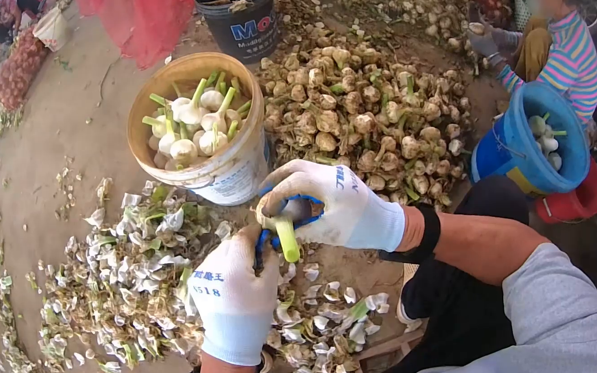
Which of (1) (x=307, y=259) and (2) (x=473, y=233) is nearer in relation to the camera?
(2) (x=473, y=233)

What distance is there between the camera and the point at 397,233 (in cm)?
28.9

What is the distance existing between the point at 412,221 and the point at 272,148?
670 mm

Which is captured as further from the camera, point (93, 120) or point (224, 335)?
point (93, 120)

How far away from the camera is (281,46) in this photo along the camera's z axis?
1.07 m

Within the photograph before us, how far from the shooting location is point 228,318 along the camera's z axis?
232 millimetres

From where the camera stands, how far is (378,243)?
0.965ft

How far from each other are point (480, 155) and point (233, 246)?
2.952 ft

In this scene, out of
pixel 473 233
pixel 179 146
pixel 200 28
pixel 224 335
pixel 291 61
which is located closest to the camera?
pixel 224 335

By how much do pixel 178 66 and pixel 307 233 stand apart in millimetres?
575

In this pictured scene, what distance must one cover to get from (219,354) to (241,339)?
0.04 metres

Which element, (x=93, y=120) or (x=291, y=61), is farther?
(x=93, y=120)

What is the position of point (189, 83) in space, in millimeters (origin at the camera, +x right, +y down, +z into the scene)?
(-294, -281, 681)

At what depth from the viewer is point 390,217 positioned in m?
0.29

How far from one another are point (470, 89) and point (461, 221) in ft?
3.59

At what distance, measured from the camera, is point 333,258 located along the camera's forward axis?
806mm

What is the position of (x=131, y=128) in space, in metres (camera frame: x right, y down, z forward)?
(-0.390, -0.139, 0.559)

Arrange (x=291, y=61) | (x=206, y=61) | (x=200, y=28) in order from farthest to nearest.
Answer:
(x=200, y=28), (x=291, y=61), (x=206, y=61)

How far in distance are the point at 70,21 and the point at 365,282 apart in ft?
9.09

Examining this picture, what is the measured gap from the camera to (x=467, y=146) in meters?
0.98

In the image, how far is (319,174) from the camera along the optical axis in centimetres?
27.7

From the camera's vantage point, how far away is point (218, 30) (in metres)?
0.92

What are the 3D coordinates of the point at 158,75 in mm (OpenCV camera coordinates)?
(-351, -282, 601)
